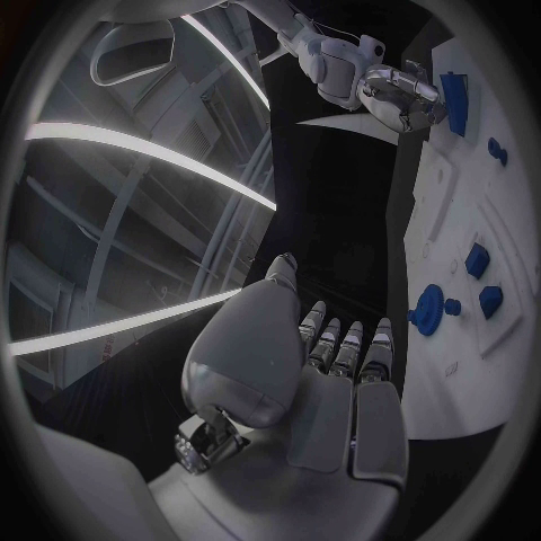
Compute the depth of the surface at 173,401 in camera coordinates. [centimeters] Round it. I'd estimate 51 cm.
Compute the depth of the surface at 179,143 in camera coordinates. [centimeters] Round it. I'd estimate 173 cm.
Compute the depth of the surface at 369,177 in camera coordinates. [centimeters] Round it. I'd estimate 93 cm.
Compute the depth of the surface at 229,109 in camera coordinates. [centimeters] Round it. I'd estimate 209 cm.
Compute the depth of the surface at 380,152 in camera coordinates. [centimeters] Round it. I'd estimate 77 cm.
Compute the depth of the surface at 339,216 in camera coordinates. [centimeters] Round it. I'd estimate 129 cm.
